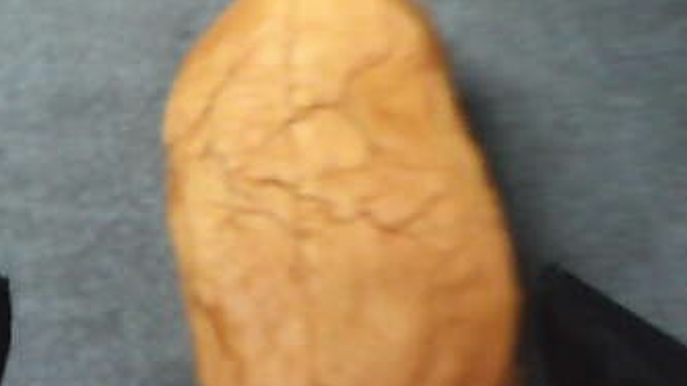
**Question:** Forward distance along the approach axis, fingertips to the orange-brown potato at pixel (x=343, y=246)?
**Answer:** Projected onto the approach axis, the distance from the fingertips to the orange-brown potato at pixel (x=343, y=246) comes to 0.5 centimeters.

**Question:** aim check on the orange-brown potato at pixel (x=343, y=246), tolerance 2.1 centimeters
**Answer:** Yes.

